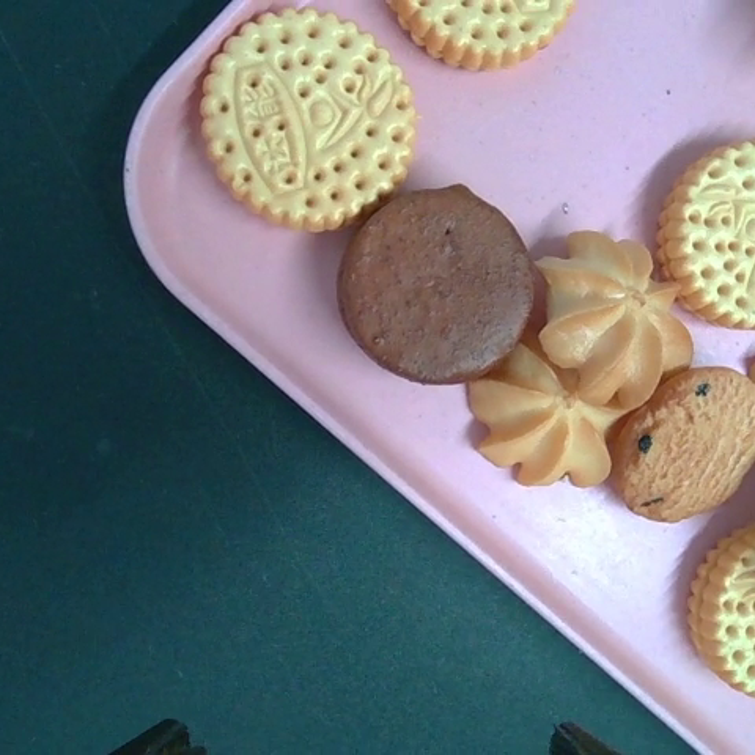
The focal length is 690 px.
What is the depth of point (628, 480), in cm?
16.8
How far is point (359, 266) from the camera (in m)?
0.15
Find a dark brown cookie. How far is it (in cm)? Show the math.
Location: (436, 266)
Edges: (369, 218), (506, 355)
Span in pixels = √((506 − 369)² + (355 − 218)²) = 194 px
True span ≈ 4.3 cm
Distance from the camera = focal length × true span ÷ span in pixels = 690 × 4.3 ÷ 194 = 15.3 cm
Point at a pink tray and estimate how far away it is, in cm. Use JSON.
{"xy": [667, 77], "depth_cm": 17.3}
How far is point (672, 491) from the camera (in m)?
0.17
